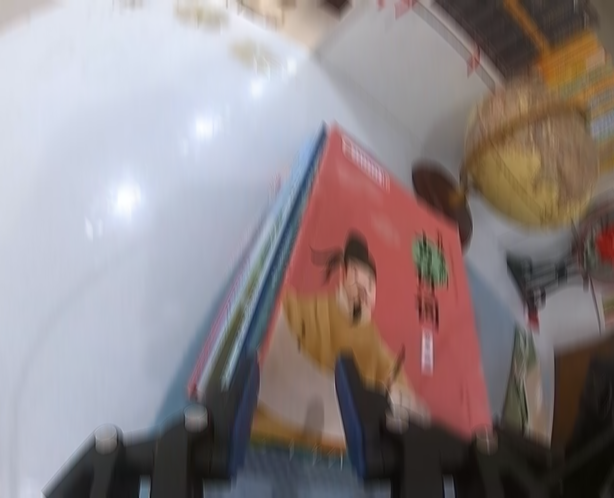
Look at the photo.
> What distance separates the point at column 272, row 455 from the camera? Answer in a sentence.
The camera's distance to the point at column 272, row 455 comes out to 14.2 cm.
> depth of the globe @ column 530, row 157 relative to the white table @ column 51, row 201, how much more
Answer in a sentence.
The globe @ column 530, row 157 is more remote from the camera than the white table @ column 51, row 201 by 9.9 cm.
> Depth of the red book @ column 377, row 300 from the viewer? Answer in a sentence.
The picture puts the red book @ column 377, row 300 at a depth of 17.9 cm.
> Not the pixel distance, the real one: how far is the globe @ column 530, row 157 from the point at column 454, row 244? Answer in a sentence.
The estimated distance from the point at column 454, row 244 to the globe @ column 530, row 157 is 12.7 cm.
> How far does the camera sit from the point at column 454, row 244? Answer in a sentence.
The point at column 454, row 244 is at a depth of 27.0 cm.
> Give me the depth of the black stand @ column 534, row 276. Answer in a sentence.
The camera is separated from the black stand @ column 534, row 276 by 50.9 cm.
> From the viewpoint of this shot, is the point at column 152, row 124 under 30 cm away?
Yes
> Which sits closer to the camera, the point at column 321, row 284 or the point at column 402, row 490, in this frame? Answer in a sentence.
Checking the point at column 321, row 284 against the point at column 402, row 490, the one with less depth is the point at column 402, row 490.
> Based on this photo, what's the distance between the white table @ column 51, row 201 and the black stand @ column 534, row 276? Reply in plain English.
Straight-line distance, the white table @ column 51, row 201 to the black stand @ column 534, row 276: 74.3 cm.
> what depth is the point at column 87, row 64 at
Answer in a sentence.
The z-distance from the camera to the point at column 87, row 64 is 18.2 cm.
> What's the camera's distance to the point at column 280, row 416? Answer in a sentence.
The estimated depth of the point at column 280, row 416 from the camera is 11.9 cm.
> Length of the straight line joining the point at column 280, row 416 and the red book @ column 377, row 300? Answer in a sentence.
A string stretched from the point at column 280, row 416 to the red book @ column 377, row 300 would measure 9.1 cm.
